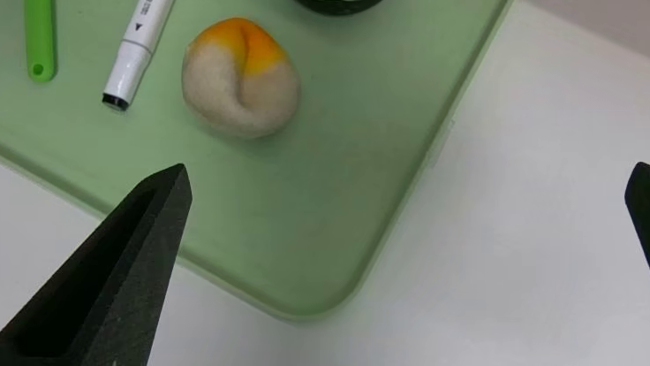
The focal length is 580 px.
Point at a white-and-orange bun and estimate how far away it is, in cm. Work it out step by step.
Location: (240, 76)
Opposite edges: (196, 38), (283, 125)
Apparent span = √((283 − 196)² + (125 − 38)²) = 123 px
True span ≈ 6.0 cm
Depth = focal length × true span / apparent span = 580 × 6.0 / 123 = 28.3 cm
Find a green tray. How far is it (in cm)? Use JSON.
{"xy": [299, 191], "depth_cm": 31.7}
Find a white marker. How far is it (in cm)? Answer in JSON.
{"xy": [142, 34], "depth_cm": 31.8}
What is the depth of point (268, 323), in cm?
30.6
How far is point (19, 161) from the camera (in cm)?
32.2
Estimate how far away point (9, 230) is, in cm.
31.6
